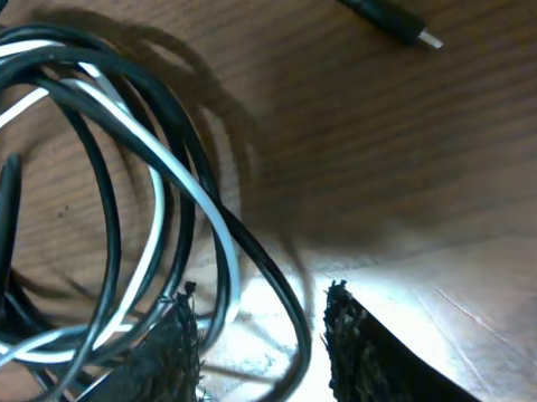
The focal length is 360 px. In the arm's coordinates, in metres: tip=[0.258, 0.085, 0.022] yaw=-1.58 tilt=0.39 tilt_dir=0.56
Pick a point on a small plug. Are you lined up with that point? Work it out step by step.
Small plug: at (393, 20)
Going straight down, the gripper lands at: (270, 289)
Error right in the picture ~ 0.036 m
Error up in the picture ~ 0.086 m
Picture right, in the arm's axes = (cos(yaw), sin(yaw)) = (cos(-1.58), sin(-1.58)) = (-0.009, -1.000)
Picture up, in the arm's axes = (-sin(yaw), cos(yaw)) = (1.000, -0.009)
Move = error right * picture right + error up * picture up = 0.036 * (-0.009, -1.000) + 0.086 * (1.000, -0.009) = (0.086, -0.037) m
Target = tip + move = (0.258, 0.085) + (0.086, -0.037) = (0.344, 0.048) m
Distance to move = sqrt(0.086**2 + (-0.037)**2) = 0.094 m
Lined up (within 0.02 m)? 0.094 >= 0.02, so no
